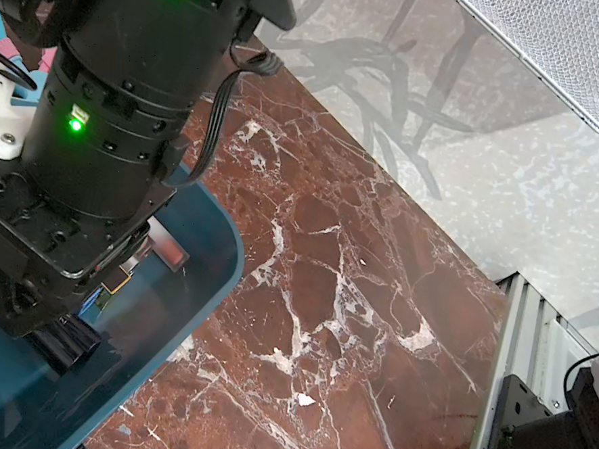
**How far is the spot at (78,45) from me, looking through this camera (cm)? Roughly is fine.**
15 cm

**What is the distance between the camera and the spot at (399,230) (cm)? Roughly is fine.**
64 cm

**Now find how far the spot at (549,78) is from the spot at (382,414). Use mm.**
371 mm

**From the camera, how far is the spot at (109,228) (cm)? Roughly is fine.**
18 cm

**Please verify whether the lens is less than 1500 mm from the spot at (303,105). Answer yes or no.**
yes

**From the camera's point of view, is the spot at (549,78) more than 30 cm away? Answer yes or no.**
yes

